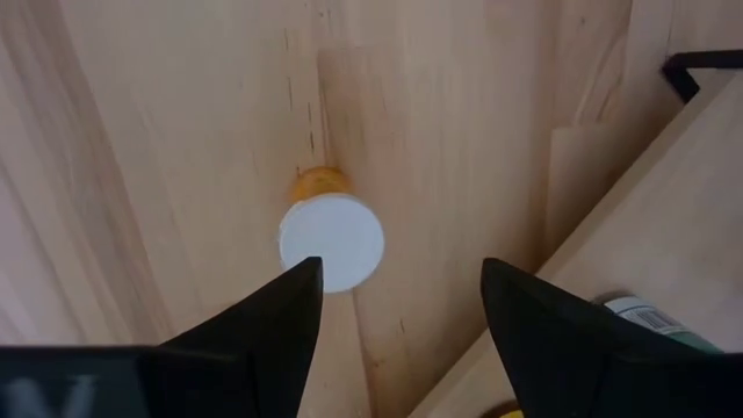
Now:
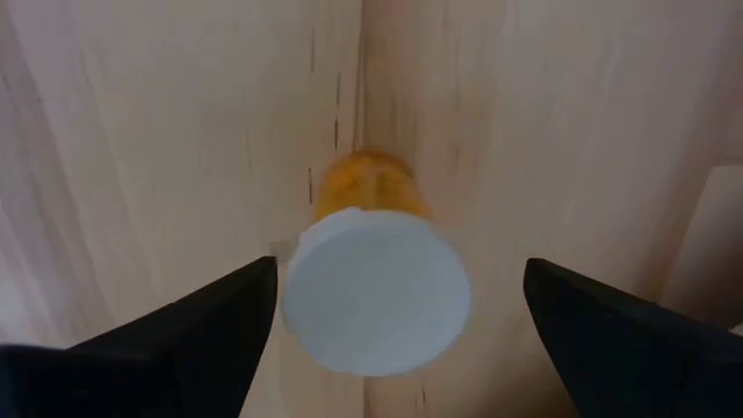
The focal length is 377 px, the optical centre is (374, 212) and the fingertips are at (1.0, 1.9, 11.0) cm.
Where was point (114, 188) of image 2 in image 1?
[163, 198]
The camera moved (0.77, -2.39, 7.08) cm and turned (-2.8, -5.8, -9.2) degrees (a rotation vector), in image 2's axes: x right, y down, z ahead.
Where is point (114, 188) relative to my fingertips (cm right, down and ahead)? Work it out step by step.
Match in image 1: (163, 198)
Lens distortion: small
Corrected for the turn = (163, 198) rotated by (2.8, 5.8, 9.2) degrees = (216, 152)
Shift in x = 216 − 114 = 102 px
Pixels from centre = 216 − 374 = -158 px
Depth = (focal length × move right − pixels from centre × move ahead) ÷ shift = (377 × 0.77 − (-158) × 7.08) ÷ 102 = (290.29 − (-1118.64)) ÷ 102 = 1408.93 ÷ 102 = 13.8 cm
Right of the camera = (x − centre x) × depth ÷ focal length = (114 − 374) × 13.8 ÷ 377 = -9.5 cm
Down from the camera = (y − centre y) × depth ÷ focal length = (188 − 212) × 13.8 ÷ 377 = -0.9 cm
Offset = (right, down, depth) − fingertips = (-9.5, -0.9, 13.8) − (1.0, 1.9, 11.0) = (-10.5, -2.8, 2.8) cm
Would closing now pinch that exact spot? no
